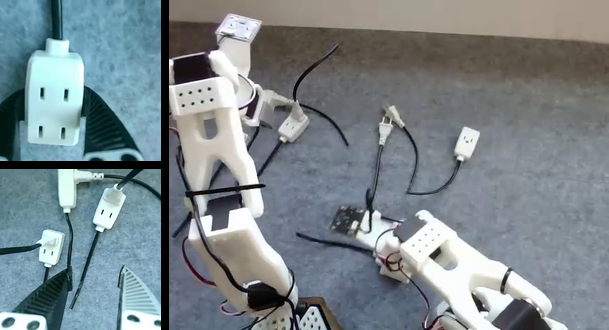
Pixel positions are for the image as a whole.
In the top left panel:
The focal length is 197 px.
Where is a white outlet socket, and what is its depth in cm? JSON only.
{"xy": [54, 98], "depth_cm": 10.1}
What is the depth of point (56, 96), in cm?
10.1
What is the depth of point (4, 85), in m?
0.12
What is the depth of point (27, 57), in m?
0.11
